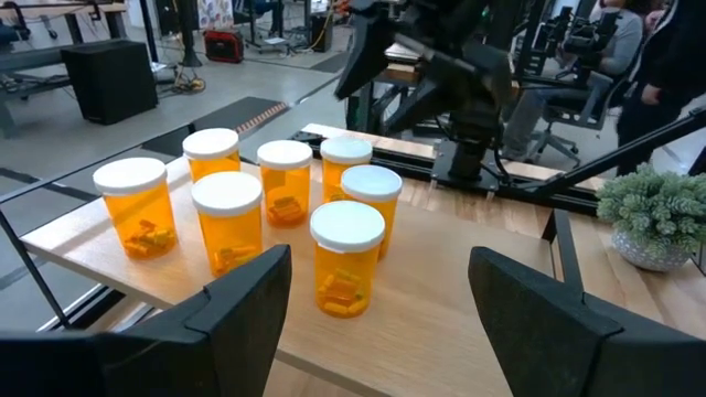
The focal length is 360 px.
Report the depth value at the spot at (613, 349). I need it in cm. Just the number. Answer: 5.5
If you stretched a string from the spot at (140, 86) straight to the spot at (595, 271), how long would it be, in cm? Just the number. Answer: 353.9
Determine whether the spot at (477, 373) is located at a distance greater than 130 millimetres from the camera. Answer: Yes
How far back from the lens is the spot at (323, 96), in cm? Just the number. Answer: 372.3
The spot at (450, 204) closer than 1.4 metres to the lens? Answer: Yes
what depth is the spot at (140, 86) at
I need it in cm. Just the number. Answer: 305.9
